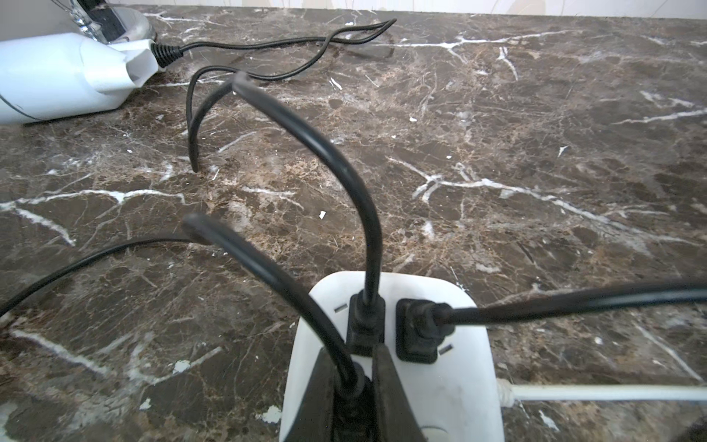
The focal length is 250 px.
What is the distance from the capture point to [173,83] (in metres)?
0.304

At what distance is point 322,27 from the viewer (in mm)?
363

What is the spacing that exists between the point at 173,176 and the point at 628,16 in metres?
0.639

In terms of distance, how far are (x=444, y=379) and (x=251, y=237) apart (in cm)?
15.4

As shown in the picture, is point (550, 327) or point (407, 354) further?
point (550, 327)

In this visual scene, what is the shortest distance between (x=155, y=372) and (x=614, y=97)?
18.00 inches

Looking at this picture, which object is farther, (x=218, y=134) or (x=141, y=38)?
(x=141, y=38)

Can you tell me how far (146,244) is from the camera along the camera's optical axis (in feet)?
0.634

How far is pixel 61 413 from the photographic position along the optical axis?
5.53 inches

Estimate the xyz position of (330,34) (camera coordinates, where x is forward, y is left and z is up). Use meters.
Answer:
(0.332, 0.026, 0.234)

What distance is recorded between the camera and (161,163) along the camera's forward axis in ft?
0.778

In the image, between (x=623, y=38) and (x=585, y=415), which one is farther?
(x=623, y=38)

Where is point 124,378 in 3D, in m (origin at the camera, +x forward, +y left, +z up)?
(0.148, 0.135, -0.088)

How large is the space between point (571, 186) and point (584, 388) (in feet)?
0.466

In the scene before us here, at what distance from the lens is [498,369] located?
0.466ft

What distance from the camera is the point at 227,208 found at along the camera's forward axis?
20.7 cm

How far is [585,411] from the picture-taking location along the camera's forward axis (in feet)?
0.430
